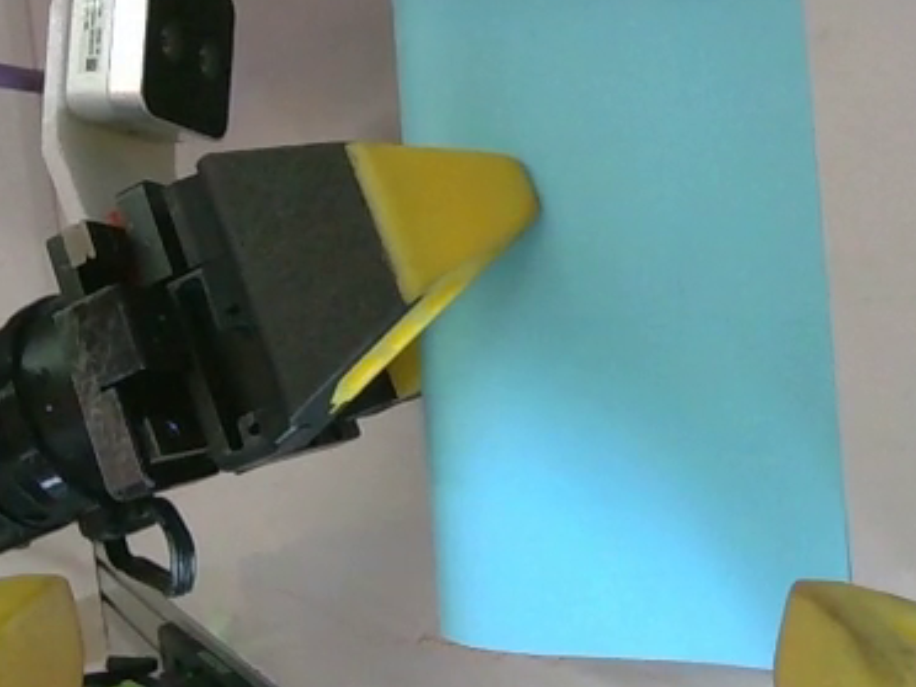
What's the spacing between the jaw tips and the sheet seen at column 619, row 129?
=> about 141mm
